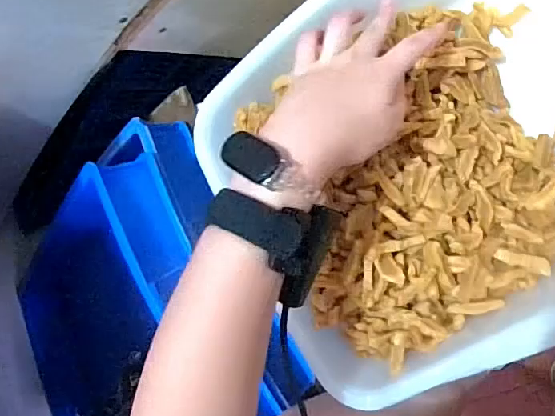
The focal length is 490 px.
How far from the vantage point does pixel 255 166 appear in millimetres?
269

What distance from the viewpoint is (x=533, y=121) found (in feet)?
1.28

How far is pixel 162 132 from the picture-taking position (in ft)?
1.96

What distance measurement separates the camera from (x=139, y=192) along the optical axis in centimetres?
57.6
